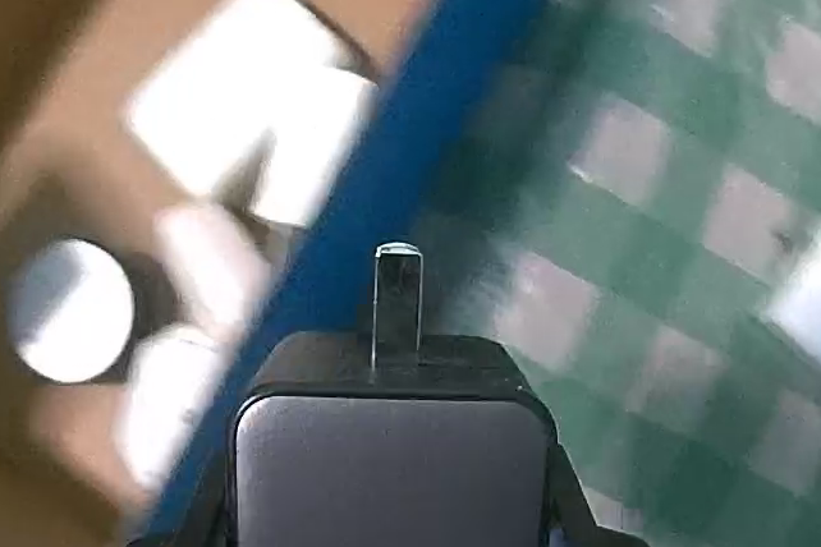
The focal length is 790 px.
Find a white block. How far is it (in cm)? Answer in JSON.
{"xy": [209, 105], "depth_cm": 30.9}
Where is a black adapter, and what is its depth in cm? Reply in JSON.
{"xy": [386, 458], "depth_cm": 9.3}
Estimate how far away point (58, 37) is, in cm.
36.0
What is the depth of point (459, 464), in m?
0.093
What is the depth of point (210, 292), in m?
0.291
